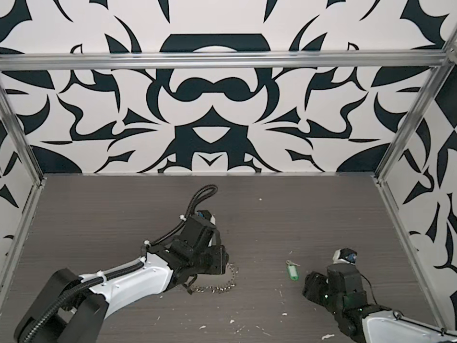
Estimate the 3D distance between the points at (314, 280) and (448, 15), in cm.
73.2
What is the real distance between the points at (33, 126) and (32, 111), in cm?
6.3
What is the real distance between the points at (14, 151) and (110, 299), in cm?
84.1
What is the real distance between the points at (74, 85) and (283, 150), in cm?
69.0
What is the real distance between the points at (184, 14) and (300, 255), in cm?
71.0
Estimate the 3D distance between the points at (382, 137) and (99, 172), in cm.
96.2
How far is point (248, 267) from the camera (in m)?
0.998
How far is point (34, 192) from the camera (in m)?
1.263
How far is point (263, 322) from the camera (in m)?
0.912
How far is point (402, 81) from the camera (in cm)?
103.0
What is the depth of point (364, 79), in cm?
103.1
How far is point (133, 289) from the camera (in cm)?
57.9
